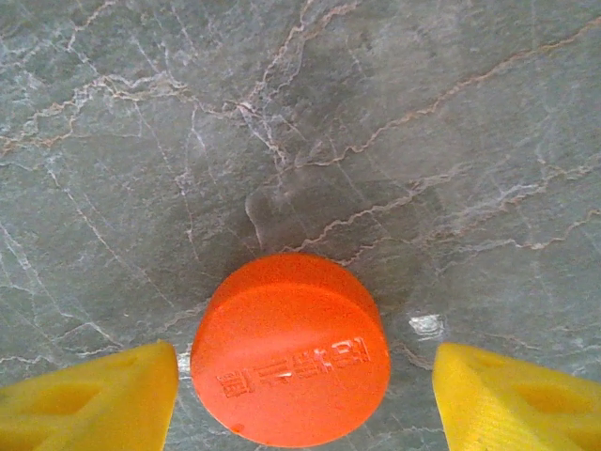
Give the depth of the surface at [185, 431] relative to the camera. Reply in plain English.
The distance from the camera to the surface at [185, 431] is 123 millimeters.

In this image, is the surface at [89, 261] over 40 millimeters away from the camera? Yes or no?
Yes

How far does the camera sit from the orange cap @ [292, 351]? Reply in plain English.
The z-distance from the camera to the orange cap @ [292, 351] is 87 millimeters.

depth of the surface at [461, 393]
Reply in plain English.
From the lens, the surface at [461, 393] is about 79 millimeters away.

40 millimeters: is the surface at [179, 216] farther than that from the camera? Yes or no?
Yes

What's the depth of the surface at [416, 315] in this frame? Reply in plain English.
The surface at [416, 315] is at a depth of 107 millimeters.

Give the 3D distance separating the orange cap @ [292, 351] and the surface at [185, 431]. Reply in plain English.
The surface at [185, 431] lies at a distance from the orange cap @ [292, 351] of about 65 millimeters.

